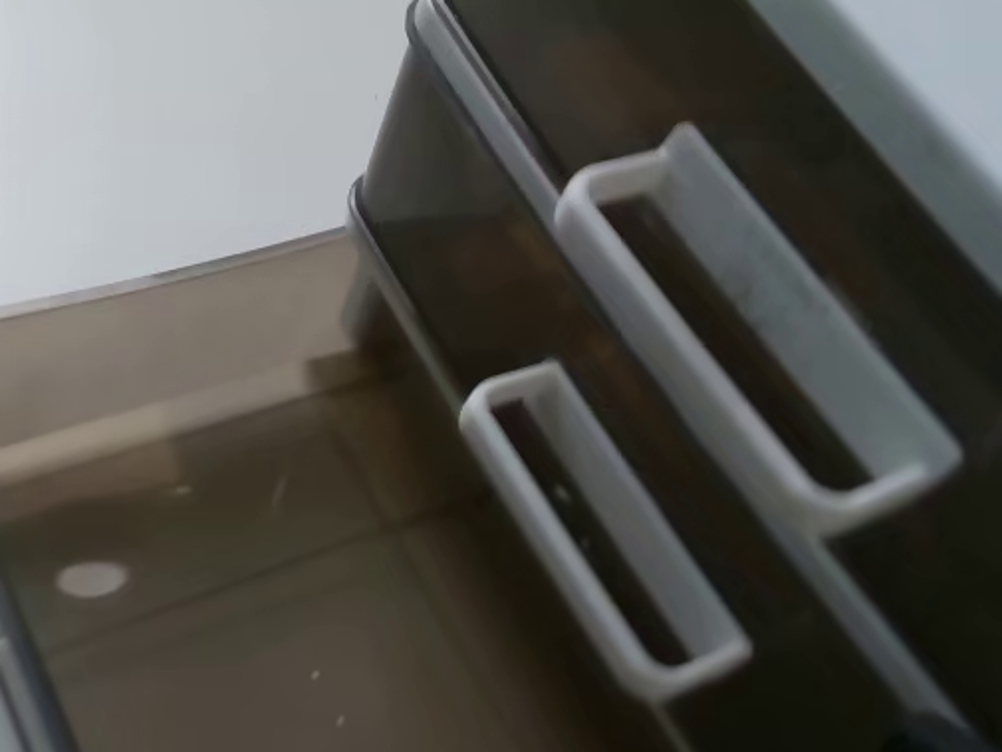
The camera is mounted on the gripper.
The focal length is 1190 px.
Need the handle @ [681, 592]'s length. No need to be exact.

101 mm

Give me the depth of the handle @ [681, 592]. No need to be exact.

323 mm

